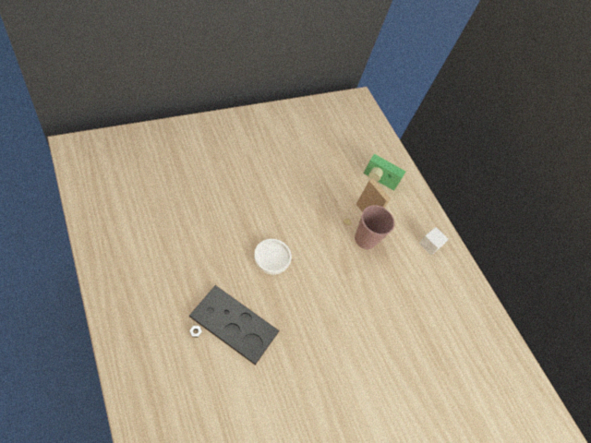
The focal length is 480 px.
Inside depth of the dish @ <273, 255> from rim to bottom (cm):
1.2
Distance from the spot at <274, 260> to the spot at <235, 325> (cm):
17.0
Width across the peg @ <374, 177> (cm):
2.9
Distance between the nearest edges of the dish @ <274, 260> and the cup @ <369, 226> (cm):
16.1
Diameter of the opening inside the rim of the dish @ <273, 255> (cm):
7.4
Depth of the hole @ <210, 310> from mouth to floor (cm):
0.4
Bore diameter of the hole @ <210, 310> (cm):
1.4
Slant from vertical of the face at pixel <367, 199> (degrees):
0
